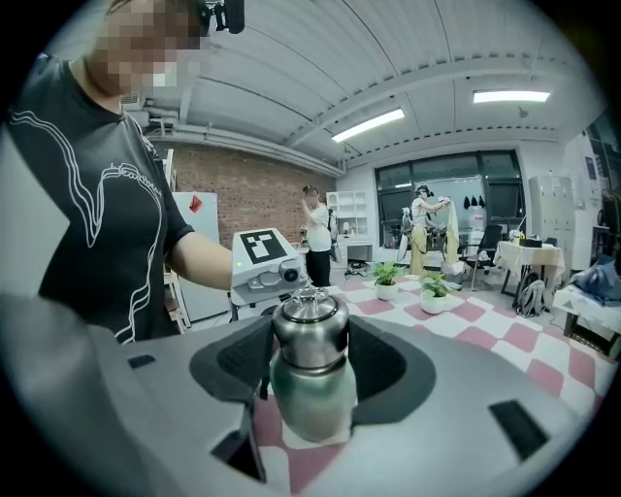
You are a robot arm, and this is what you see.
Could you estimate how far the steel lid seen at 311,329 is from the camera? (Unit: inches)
3.0
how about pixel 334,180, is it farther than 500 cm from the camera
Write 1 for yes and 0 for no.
0
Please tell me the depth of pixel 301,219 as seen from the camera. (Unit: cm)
321.7
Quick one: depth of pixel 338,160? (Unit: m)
3.590
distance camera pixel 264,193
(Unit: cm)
257.4
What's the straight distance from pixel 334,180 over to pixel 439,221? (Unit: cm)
291.1
